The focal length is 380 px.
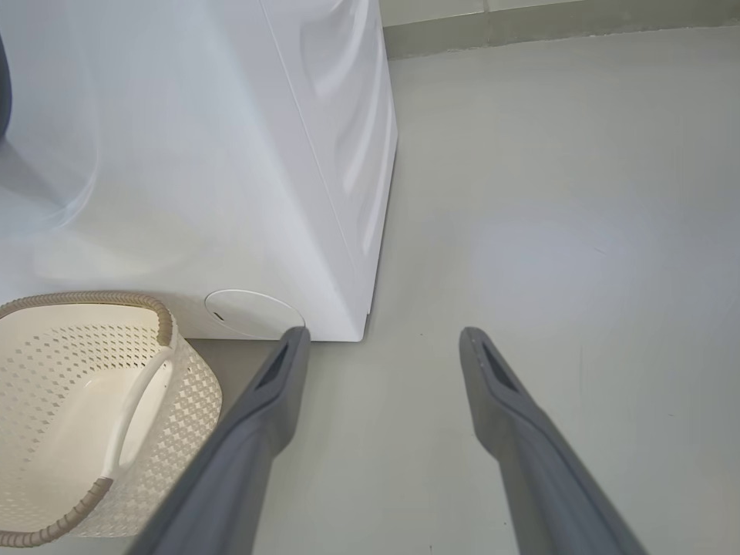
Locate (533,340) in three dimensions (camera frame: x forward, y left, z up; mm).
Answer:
(392, -172, -66)

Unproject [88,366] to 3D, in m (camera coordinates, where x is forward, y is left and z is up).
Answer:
(0.481, 0.364, -0.116)

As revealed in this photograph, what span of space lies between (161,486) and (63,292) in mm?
243

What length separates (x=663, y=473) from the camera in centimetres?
29.6

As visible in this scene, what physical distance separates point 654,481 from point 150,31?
0.458m

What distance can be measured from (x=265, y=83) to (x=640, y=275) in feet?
1.400

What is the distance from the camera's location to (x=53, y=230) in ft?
1.055

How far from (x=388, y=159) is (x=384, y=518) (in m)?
0.448

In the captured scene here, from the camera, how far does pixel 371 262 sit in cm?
45.3

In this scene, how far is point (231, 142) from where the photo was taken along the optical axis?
228mm

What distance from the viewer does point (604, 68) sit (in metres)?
0.681

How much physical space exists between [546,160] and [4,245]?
26.34 inches

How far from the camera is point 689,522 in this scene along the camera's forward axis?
0.893 feet

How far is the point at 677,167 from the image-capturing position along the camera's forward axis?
49.7 cm

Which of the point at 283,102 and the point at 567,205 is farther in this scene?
the point at 567,205

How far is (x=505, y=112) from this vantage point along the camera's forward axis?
0.660 meters

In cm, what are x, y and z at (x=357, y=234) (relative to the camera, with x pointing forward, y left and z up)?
(40.0, 1.2, 4.5)

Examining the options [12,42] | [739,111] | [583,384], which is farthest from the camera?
[739,111]

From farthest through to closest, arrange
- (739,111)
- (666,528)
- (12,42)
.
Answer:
(739,111), (666,528), (12,42)

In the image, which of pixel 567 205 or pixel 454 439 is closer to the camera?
pixel 454 439

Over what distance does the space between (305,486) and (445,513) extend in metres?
0.130

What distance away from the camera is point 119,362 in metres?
0.473

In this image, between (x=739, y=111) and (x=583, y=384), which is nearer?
(x=583, y=384)
